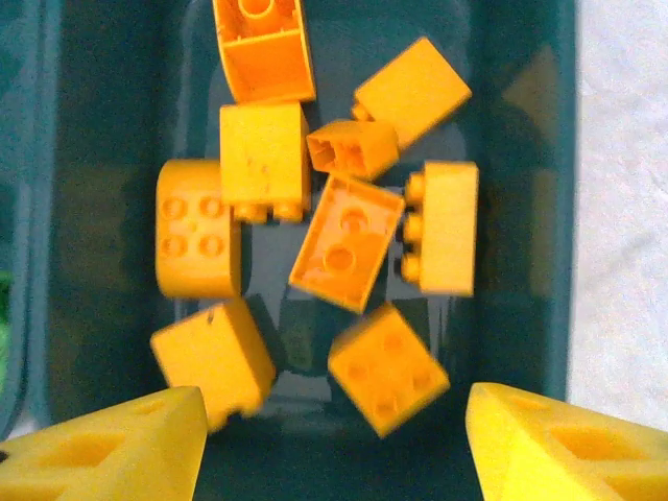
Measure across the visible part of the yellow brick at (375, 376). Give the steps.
Physical size ≈ 3.2 cm
Endpoints: (349, 396), (421, 341)
Apparent size = √((421 - 349)² + (396 - 341)²) = 91 px
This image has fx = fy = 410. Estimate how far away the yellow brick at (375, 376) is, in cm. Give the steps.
Depth = focal length · physical size / apparent size = 410 · 3.2 / 91 = 14.4 cm
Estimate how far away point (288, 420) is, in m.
0.185
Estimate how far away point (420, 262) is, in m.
0.154
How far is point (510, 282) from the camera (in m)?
0.146
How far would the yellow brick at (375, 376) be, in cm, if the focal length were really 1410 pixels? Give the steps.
Depth = focal length · physical size / apparent size = 1410 · 3.2 / 91 = 49.6 cm
